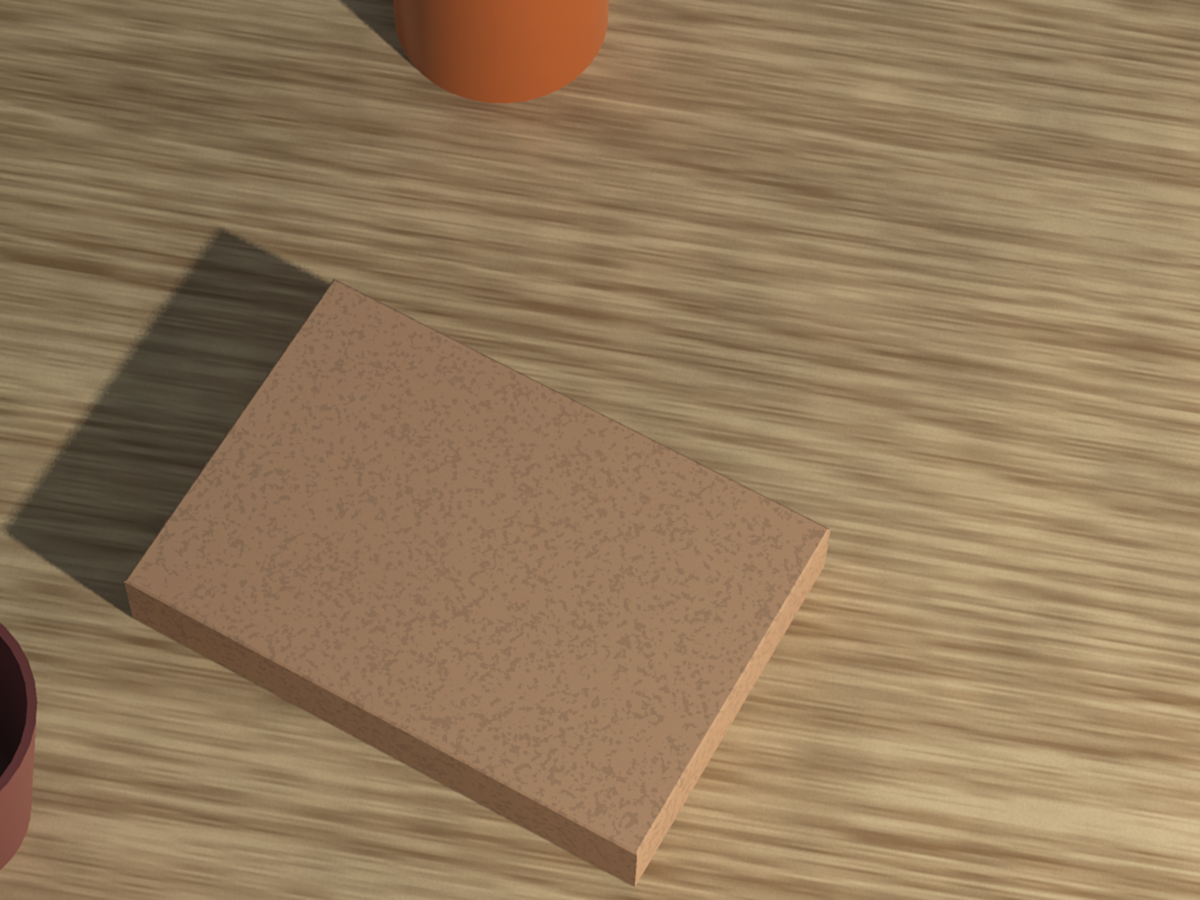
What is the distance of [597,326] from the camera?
1234mm

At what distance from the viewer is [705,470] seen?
117.4 centimetres

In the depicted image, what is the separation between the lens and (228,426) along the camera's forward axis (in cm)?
121.3

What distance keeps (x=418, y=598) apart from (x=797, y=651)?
131mm

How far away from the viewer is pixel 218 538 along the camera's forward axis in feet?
3.803

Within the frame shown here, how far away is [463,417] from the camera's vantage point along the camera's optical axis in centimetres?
118.2

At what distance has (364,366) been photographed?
1190 millimetres

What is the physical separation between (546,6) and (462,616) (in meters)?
0.226

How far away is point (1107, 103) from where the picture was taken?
1.280 m

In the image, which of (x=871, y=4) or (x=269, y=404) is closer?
(x=269, y=404)

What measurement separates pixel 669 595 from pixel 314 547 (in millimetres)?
119

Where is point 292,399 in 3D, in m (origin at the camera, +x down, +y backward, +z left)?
(-0.017, -1.184, 0.104)

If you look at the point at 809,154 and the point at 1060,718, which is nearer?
the point at 1060,718

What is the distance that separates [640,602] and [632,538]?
0.93 inches

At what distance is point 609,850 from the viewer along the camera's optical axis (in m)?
1.121

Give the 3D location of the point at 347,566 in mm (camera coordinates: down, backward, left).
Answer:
(39, -1155, 84)
